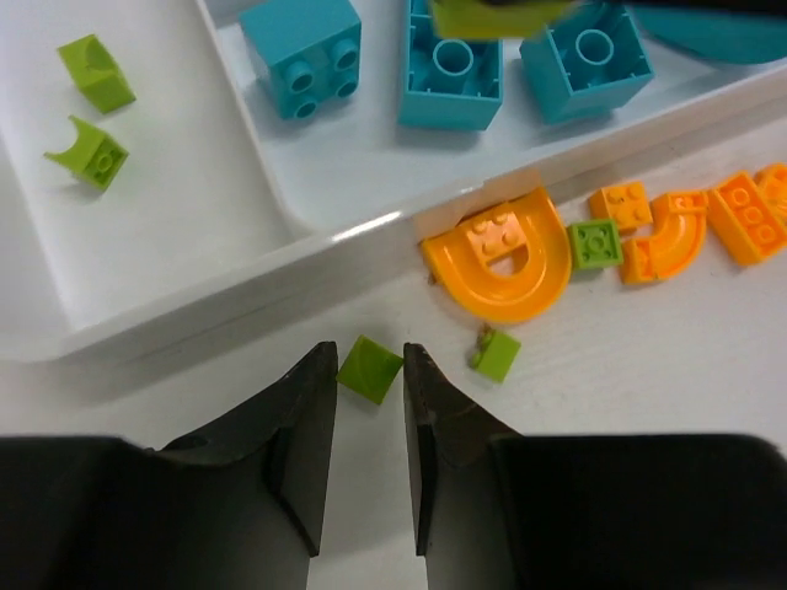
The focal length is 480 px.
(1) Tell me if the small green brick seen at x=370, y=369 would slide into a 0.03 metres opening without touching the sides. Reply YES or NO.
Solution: YES
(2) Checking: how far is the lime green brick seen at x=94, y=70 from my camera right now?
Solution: That's 0.152 metres.
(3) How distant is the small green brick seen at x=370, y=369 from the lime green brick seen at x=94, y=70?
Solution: It's about 0.130 metres.
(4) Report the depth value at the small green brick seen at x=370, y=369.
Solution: About 0.150 metres from the camera.
